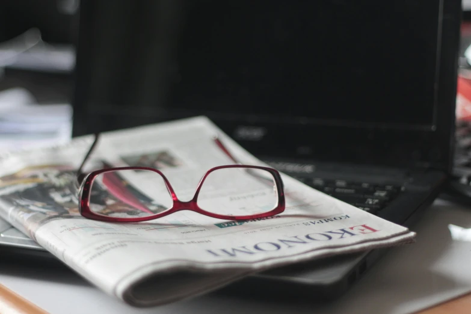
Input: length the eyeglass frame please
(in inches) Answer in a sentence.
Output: It comes to about 5.0 inches.
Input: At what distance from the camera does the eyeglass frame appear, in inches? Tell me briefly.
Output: 18.1 inches, roughly.
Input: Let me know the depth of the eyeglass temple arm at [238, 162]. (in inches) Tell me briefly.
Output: Depth: 22.6 inches.
